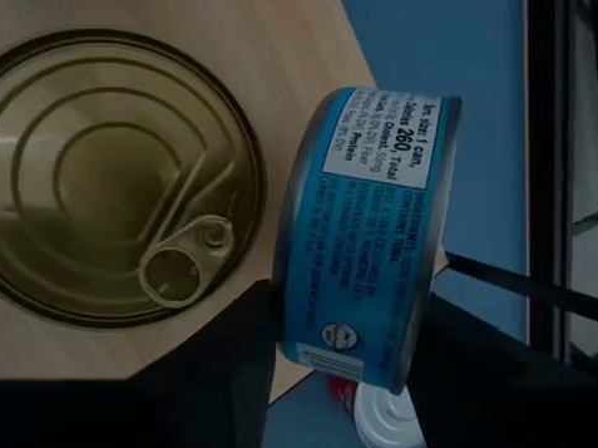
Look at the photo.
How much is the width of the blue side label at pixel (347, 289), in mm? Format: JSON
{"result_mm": 27}

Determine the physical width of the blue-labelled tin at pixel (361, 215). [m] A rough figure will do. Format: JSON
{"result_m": 0.03}

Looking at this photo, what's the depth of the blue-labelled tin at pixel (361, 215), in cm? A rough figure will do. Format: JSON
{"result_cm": 8}

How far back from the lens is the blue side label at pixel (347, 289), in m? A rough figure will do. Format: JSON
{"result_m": 0.09}

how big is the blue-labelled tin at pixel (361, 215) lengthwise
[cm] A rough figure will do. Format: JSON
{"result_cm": 7}

